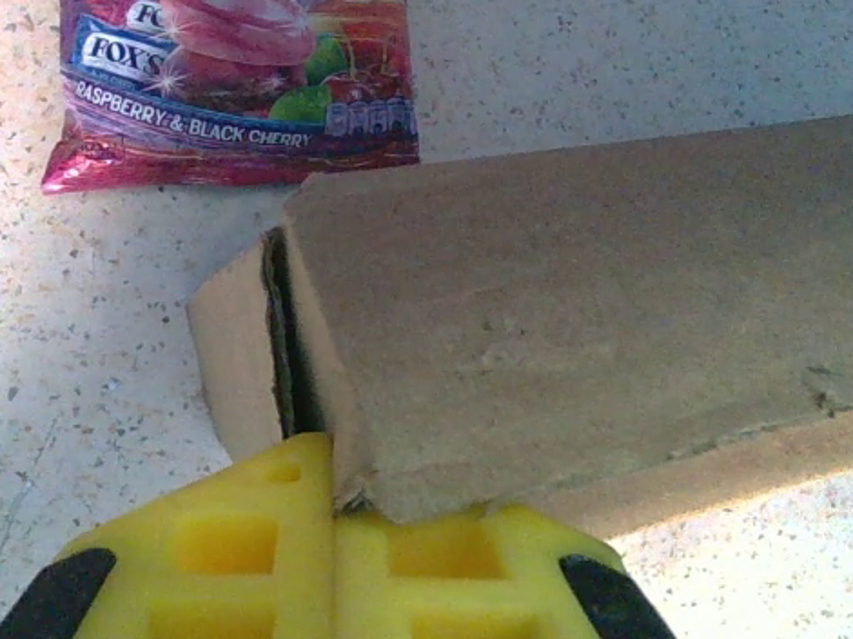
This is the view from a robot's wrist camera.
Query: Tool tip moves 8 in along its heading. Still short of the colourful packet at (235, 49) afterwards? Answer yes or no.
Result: no
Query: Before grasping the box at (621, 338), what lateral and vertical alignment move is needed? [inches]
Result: 1.4 in to the right, 0.8 in up
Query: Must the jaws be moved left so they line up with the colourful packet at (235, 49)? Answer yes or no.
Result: yes
